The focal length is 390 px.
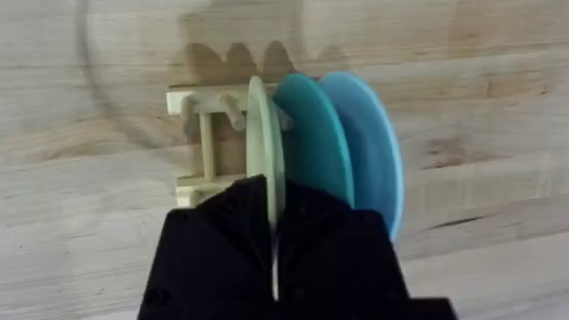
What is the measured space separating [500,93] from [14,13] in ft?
1.152

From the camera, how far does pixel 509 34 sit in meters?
0.303

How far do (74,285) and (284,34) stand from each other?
0.247 meters

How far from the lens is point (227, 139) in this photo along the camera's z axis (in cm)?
27.9

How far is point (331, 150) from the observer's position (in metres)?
0.192

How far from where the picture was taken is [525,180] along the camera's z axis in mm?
362

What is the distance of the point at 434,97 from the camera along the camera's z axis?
0.307 metres

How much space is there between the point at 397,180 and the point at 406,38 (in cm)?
14.0

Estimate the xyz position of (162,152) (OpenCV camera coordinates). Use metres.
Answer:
(-0.087, -0.006, 0.272)

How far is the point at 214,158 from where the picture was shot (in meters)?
0.276

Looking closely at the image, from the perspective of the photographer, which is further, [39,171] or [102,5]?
[39,171]

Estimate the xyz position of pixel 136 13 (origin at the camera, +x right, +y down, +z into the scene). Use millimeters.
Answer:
(-93, -92, 236)

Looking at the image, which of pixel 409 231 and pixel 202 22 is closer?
pixel 202 22

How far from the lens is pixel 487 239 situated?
1.238 ft

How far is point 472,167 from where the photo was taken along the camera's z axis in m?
0.341

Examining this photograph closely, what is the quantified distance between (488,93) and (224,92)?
21.7 centimetres

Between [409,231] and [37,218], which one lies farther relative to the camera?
[409,231]

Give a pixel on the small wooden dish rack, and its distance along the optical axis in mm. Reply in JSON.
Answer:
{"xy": [205, 148], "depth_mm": 271}

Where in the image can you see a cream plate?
(261,134)
